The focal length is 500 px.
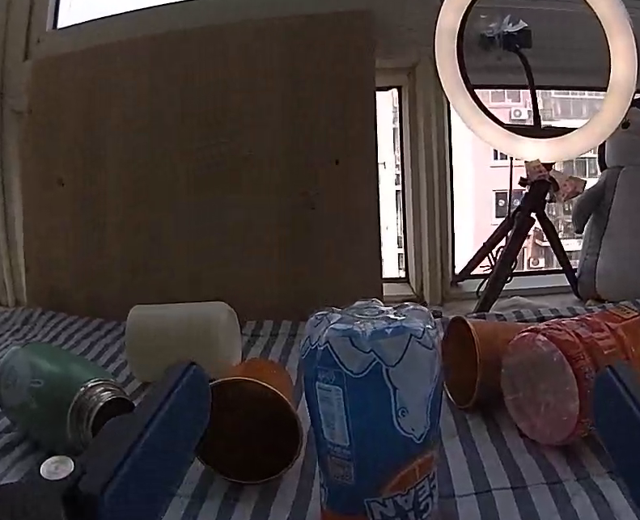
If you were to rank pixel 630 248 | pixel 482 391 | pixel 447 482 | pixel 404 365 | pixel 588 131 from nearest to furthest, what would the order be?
pixel 404 365 → pixel 447 482 → pixel 482 391 → pixel 588 131 → pixel 630 248

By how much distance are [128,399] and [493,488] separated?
24.1 centimetres

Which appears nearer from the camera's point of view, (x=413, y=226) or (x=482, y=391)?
(x=482, y=391)

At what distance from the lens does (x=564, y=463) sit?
0.269 meters

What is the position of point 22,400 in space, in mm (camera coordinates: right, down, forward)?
(-218, 103, 304)

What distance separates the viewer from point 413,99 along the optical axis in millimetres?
647

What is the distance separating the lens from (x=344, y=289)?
0.612m

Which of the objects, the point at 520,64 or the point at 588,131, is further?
the point at 520,64

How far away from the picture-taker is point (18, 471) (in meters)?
0.285

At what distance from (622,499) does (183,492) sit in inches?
10.27

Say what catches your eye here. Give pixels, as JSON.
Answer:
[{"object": "ring light", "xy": [536, 52]}]

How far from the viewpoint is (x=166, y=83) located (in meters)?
0.632

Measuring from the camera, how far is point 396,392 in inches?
7.81

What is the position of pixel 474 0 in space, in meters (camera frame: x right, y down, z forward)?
(0.175, -0.307, 0.511)

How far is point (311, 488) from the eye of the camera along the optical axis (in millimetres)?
282

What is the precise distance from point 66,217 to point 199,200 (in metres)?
0.223

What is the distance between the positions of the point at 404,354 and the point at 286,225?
43.3cm

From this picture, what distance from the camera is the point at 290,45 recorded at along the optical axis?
1.980ft
